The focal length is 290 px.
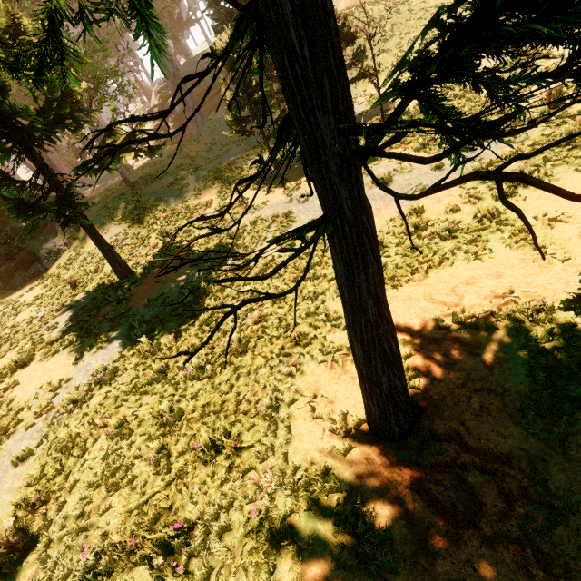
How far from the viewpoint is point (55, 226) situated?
20.0 m

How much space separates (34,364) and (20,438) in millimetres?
3623

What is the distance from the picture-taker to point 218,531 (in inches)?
165

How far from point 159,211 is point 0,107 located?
9834 mm

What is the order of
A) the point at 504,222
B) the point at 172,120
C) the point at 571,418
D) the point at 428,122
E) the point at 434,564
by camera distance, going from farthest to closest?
the point at 172,120
the point at 504,222
the point at 571,418
the point at 434,564
the point at 428,122

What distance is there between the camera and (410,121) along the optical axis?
7.54 feet

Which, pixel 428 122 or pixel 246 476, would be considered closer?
pixel 428 122

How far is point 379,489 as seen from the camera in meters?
4.20

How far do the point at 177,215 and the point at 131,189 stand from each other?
23.1 ft

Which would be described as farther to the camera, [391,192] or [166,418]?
[166,418]

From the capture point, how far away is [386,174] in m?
11.9

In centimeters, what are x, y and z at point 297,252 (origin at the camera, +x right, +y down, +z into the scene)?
(6, -32, 249)

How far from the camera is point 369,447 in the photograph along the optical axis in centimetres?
477

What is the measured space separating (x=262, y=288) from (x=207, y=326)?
2.26m

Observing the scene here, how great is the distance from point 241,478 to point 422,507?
2.76 metres

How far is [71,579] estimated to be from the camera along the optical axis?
13.4 ft

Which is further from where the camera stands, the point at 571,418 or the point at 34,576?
the point at 34,576

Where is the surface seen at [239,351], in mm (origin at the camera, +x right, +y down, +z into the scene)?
(-1320, 1577, 7477)

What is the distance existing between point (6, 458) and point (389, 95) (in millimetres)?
10144

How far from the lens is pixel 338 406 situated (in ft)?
18.3

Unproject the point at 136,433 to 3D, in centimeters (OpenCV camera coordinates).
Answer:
(-327, 304, 617)

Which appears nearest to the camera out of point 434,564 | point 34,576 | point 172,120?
point 434,564

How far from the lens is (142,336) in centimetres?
938
